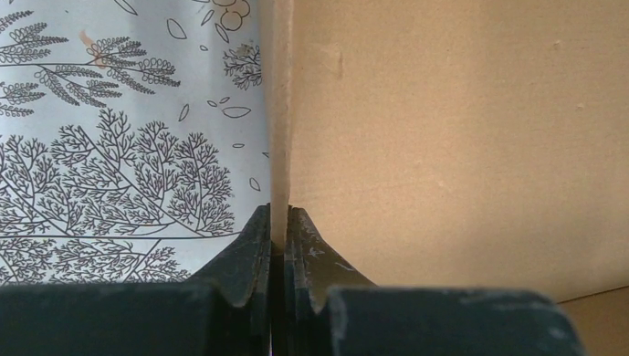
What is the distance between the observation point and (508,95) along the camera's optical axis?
18.7 centimetres

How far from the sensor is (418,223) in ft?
0.617

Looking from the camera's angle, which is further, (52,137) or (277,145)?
(52,137)

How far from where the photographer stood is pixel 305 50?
0.153m

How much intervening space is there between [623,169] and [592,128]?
3.4 cm

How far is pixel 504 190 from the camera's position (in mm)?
198

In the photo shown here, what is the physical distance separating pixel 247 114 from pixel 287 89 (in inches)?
1.76

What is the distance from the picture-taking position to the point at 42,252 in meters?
0.149

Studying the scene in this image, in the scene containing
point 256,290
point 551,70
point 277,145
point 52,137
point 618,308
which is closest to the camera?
point 256,290

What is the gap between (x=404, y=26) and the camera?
0.164 m

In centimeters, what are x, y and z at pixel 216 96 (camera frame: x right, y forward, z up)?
(-4.0, 15.6, 3.3)

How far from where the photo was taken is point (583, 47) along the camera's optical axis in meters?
0.194

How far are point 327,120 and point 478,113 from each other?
73 mm

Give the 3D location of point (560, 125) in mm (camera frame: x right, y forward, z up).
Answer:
(121, 200, 26)

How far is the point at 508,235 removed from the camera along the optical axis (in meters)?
0.206

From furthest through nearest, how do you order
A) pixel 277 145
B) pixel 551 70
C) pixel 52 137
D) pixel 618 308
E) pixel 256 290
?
pixel 618 308 > pixel 551 70 > pixel 52 137 > pixel 277 145 > pixel 256 290

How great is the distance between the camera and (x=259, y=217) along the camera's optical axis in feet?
0.410

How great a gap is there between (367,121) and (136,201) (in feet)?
0.333

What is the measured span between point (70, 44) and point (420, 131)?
0.145m

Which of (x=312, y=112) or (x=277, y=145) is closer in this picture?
(x=277, y=145)

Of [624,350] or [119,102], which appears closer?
[119,102]

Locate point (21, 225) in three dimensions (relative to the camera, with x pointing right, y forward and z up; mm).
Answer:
(-114, 144, -18)

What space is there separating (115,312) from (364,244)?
15.8cm
